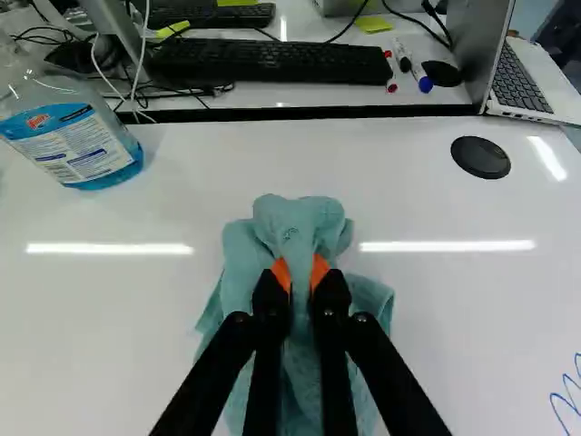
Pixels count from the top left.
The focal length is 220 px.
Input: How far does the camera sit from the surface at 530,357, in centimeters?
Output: The depth is 21.0 centimeters.
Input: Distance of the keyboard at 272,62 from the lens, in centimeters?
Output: Estimated at 38.2 centimeters.
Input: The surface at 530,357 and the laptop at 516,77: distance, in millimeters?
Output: 503 millimeters or so.
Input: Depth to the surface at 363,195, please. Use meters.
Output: Looks like 0.300 meters.
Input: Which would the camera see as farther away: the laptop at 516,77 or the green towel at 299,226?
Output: The laptop is the farther one.
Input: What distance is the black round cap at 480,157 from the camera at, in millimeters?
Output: I'd estimate 331 millimeters.
